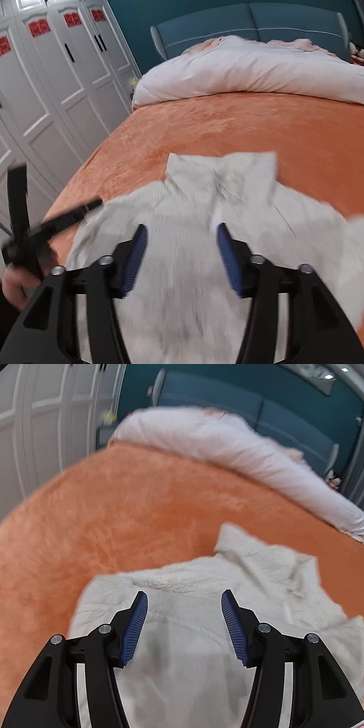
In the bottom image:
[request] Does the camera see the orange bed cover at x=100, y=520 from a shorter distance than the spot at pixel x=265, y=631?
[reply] no
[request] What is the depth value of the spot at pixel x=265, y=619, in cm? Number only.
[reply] 19.5
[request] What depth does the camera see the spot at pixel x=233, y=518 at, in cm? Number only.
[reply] 41.7
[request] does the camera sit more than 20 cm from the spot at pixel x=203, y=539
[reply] yes
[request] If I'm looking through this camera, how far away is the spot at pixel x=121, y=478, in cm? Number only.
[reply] 44.3
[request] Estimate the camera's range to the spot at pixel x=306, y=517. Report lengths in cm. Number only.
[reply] 60.2
